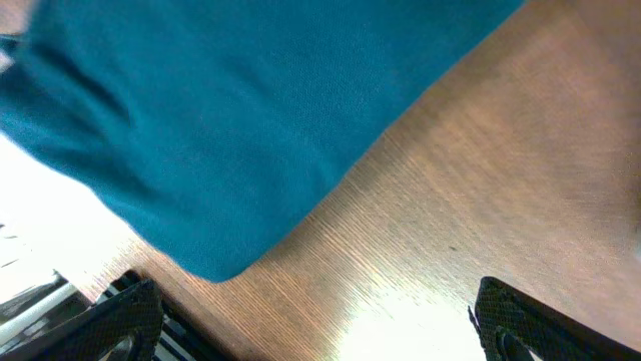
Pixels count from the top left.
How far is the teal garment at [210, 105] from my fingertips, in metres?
0.107
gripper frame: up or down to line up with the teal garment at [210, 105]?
up
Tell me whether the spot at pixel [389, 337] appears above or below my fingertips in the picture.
below
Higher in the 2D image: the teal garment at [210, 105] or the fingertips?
the teal garment at [210, 105]
